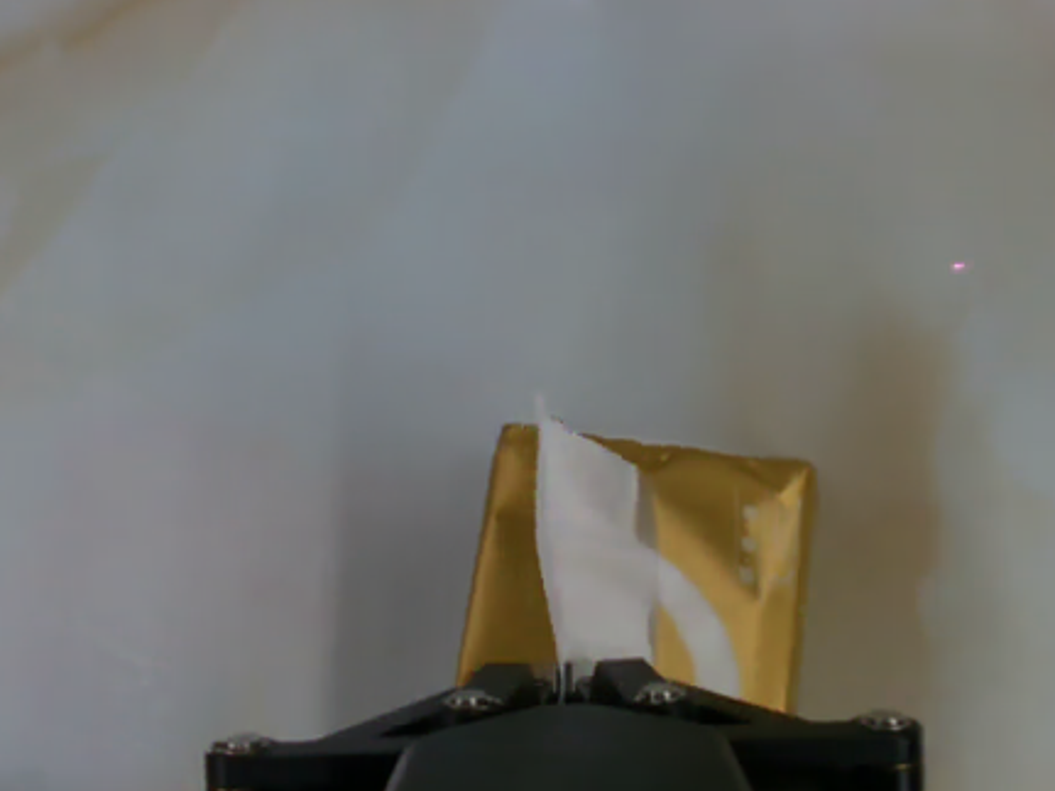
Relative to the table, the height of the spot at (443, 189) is 0.0 cm.
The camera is 34.6 cm above the table.
